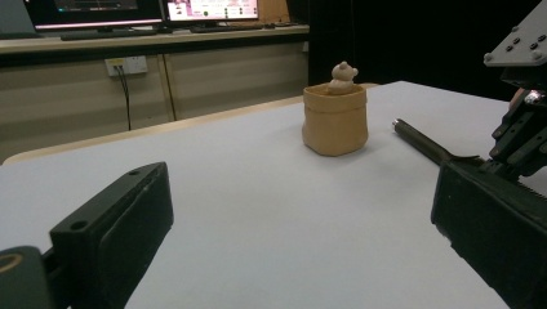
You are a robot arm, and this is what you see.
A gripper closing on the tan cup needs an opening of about 2.9 in.
